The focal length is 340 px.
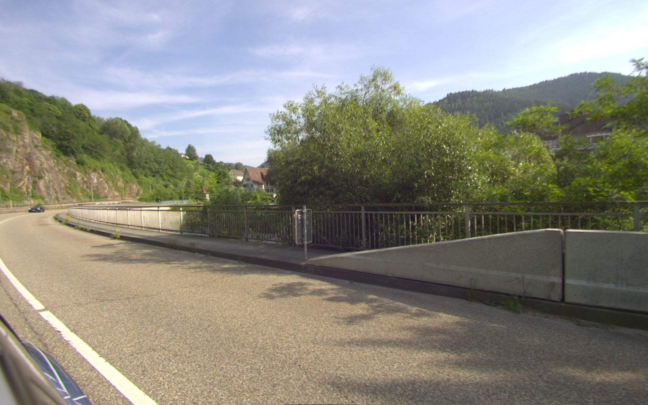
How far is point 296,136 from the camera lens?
897 centimetres

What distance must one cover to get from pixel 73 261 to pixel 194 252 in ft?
10.4

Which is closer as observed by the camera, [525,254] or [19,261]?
[525,254]

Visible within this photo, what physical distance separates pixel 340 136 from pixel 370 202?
1922 mm

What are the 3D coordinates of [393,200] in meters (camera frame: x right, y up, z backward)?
(1.87, 0.03, -8.44)

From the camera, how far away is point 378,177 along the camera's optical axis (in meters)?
7.93

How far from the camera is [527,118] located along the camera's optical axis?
18.1 feet

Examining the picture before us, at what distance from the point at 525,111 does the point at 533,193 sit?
2322mm

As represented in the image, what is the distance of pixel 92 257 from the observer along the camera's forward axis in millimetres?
10164

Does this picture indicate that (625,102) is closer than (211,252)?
Yes

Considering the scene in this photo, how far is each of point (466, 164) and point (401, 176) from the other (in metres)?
1.43

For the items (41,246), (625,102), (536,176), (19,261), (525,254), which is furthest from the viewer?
(41,246)

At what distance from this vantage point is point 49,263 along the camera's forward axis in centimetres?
924

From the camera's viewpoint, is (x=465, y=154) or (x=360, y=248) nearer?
(x=465, y=154)

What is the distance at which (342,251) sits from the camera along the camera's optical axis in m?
9.79

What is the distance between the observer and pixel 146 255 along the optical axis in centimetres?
1026

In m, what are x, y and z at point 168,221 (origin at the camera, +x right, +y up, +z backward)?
(-6.75, -0.88, -15.16)

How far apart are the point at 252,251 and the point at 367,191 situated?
3.61 m

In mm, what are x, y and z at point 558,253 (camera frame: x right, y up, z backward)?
(3143, -664, -4426)

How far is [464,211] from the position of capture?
7.88 metres

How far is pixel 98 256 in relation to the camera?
10208 mm

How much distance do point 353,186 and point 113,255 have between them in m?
7.71

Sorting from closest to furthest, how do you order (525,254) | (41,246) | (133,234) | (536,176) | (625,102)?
(525,254) < (625,102) < (536,176) < (41,246) < (133,234)
